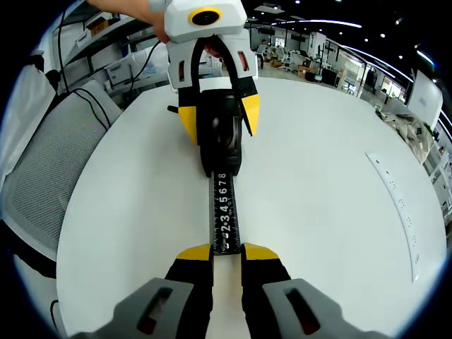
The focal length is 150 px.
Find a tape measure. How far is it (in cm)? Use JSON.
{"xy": [224, 234], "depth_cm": 11.9}
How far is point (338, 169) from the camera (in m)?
0.183
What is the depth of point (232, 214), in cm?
13.2
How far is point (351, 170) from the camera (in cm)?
18.0
